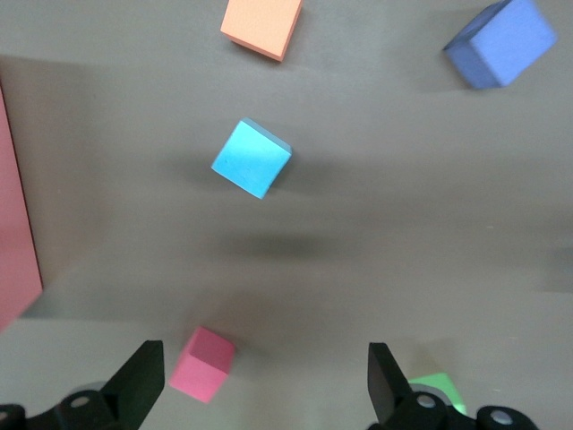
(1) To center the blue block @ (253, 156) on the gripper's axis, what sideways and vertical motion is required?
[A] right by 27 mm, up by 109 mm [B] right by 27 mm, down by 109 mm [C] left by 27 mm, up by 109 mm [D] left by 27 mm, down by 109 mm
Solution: C
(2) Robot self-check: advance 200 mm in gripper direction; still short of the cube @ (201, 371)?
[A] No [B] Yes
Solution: B
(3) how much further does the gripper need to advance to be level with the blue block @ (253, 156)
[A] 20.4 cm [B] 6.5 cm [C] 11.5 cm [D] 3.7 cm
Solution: A
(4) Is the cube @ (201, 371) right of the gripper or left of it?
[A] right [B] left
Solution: B
